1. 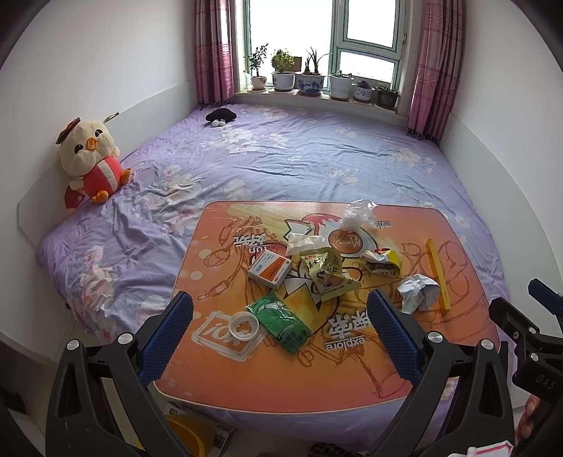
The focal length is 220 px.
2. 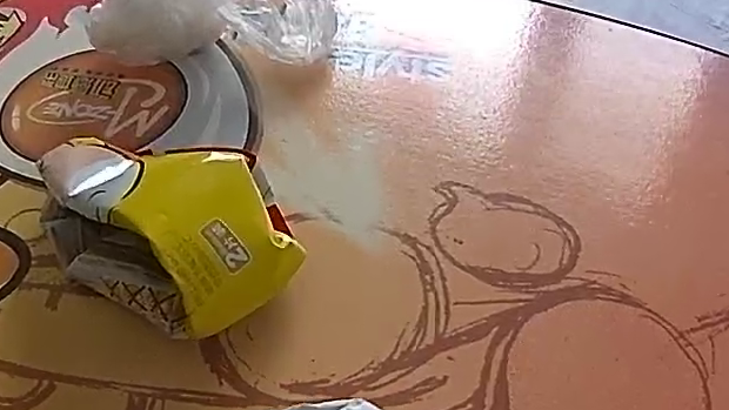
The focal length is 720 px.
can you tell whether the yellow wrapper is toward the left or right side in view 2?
left
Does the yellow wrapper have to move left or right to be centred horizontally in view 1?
left
